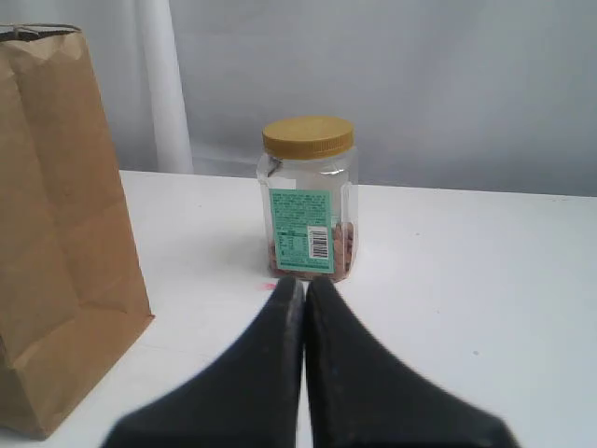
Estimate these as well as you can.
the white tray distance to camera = White tray not visible.
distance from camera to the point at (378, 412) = 6.2cm.
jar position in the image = (310, 200)
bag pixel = (55, 244)
